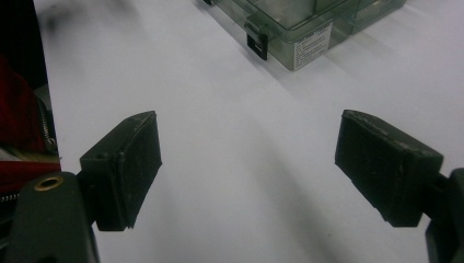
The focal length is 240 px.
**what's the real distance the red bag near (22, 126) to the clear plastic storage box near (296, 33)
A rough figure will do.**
About 296 mm.

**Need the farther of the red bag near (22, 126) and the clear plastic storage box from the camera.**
The red bag.

